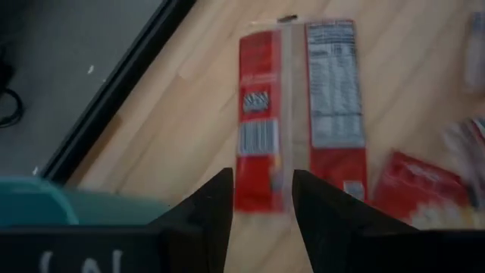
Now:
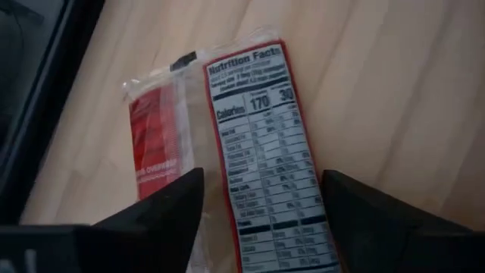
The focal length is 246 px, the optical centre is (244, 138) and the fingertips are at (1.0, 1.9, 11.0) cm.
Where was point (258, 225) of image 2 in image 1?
[324, 113]
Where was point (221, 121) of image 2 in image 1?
[312, 57]
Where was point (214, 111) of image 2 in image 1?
[308, 51]
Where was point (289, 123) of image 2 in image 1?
[351, 66]
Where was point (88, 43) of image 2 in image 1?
out of view
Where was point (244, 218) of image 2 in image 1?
[316, 109]
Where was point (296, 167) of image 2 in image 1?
[351, 87]
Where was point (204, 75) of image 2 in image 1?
[304, 30]
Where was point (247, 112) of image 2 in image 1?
[329, 55]
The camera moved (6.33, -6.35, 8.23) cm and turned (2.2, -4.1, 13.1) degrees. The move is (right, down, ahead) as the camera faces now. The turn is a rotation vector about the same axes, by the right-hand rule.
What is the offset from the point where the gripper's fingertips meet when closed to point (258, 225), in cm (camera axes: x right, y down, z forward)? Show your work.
In image 1: (324, 113)
Lens distortion: small
With the camera's turn undone = (324, 113) rotated by (-2.2, 4.1, -13.1) degrees = (336, 102)
Shift in y = 102 - 225 = -123 px
Pixels from centre = 102 - 138 = -36 px
Depth = (focal length × move down - pixels from centre × move ahead) / shift = (246 × (-6.35) - (-36) × 8.23) / (-123) = (-1562.1 - (-296.28)) / (-123) = -1265.82 / (-123) = 10.3 cm
Right of the camera = (x - centre x) × depth / focal length = (258 - 244) × 10.3 / 246 = 0.6 cm
Down from the camera = (y - centre y) × depth / focal length = (225 - 138) × 10.3 / 246 = 3.6 cm
From the fingertips = (right, down, depth) - fingertips = (0.6, 3.6, 10.3) - (1.0, 1.9, 11.0) = (-0.4, 1.7, -0.7) cm
Between the fingers? maybe
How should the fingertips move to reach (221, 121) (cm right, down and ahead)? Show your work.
In image 1: (312, 57)
Lens distortion: small
With the camera's turn undone = (312, 57) rotated by (-2.2, 4.1, -13.1) degrees = (311, 50)
Shift in x = 311 - 221 = 90 px
Pixels from centre = 311 - 244 = 67 px
Depth = (focal length × move right - pixels from centre × move ahead) / shift = (246 × 6.33 - 67 × 8.23) / 90 = (1557.18 - 551.41) / 90 = 1005.77 / 90 = 11.2 cm
Right of the camera = (x - centre x) × depth / focal length = (221 - 244) × 11.2 / 246 = -1.0 cm
Down from the camera = (y - centre y) × depth / focal length = (121 - 138) × 11.2 / 246 = -0.8 cm
From the fingertips = (right, down, depth) - fingertips = (-1.0, -0.8, 11.2) - (1.0, 1.9, 11.0) = (-2.0, -2.7, 0.2) cm
Between the fingers? no
